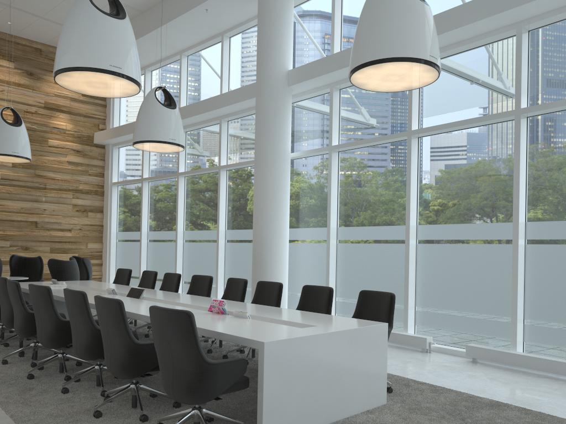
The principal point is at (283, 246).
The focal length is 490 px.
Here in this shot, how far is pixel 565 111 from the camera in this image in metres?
5.82

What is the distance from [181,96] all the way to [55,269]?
204 inches

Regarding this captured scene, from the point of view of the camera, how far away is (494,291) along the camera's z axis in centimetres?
643

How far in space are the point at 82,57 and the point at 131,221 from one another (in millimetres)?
9074

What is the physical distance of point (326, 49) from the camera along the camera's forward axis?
8805 mm

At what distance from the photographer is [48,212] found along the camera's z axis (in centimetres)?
1307

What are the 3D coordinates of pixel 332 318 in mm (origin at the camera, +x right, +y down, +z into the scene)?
(468, 690, 4637)

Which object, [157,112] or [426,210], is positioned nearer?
[426,210]

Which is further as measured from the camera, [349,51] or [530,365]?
[349,51]

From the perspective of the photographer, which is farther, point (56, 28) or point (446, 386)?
point (56, 28)

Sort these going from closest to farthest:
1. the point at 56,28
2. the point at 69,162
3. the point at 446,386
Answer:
the point at 446,386 < the point at 56,28 < the point at 69,162

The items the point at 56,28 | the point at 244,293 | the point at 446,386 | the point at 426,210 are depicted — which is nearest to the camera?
the point at 446,386

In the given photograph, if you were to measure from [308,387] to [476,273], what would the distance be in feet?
12.7

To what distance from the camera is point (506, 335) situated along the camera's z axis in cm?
630

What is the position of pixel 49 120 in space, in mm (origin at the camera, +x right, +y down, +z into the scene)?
(-6223, -3357, 13061)

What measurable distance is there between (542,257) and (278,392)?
4.15 m

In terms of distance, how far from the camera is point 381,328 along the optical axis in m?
4.36

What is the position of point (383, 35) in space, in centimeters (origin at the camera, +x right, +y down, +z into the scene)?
(91, -190, 442)

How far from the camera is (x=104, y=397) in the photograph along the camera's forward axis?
4.43 m

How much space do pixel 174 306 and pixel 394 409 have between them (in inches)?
99.1

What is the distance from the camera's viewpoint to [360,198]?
8158mm

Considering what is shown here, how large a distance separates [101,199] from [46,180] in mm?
1544

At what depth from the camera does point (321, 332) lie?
12.7 feet
